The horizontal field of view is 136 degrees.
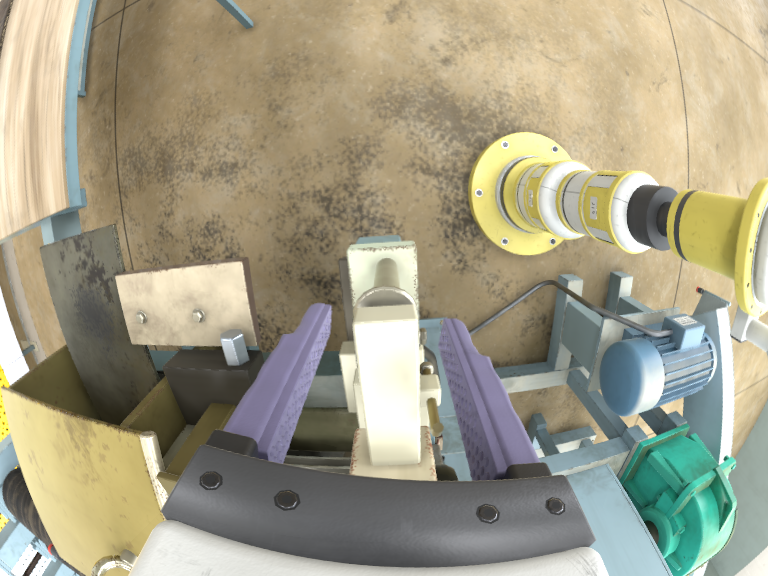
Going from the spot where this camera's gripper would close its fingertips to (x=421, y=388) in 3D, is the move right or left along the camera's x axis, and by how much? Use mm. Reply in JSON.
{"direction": "right", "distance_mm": 21}

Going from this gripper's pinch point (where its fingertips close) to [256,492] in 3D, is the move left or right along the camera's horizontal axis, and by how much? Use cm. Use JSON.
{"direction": "left", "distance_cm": 2.4}

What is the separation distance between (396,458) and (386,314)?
0.348 ft

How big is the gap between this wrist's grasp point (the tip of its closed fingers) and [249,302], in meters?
0.158

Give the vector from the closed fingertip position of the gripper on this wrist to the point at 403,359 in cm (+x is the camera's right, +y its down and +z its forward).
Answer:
(1.0, 2.0, 0.8)

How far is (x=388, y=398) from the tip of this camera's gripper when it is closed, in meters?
0.049

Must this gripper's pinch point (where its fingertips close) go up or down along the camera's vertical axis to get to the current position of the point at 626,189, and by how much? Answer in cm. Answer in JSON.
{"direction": "up", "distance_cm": 19.2}

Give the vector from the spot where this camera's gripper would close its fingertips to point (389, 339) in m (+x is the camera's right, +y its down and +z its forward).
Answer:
(0.002, 0.008, 0.004)

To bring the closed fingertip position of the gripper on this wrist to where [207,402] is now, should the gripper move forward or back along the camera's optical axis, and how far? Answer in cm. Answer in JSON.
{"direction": "forward", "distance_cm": 10.0}

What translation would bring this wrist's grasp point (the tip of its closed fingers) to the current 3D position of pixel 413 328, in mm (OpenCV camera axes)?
(14, 2, 2)

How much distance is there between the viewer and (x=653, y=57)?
2.562 ft

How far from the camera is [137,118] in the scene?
91.4 cm

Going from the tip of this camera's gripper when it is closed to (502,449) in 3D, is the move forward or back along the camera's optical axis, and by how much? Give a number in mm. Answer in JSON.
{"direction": "back", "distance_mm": 90}

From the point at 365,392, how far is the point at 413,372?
0.031 m

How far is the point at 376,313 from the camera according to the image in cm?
17.8

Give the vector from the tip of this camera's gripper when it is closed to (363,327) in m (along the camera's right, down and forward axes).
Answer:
(-0.012, 0.001, 0.002)

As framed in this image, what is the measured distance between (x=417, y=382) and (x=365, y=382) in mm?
30

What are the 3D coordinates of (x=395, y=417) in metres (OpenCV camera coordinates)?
(0.007, 0.080, 0.189)

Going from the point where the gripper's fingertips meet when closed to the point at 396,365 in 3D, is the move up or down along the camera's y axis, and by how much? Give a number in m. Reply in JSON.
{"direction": "down", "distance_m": 0.023}

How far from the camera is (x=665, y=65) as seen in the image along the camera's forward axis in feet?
2.571
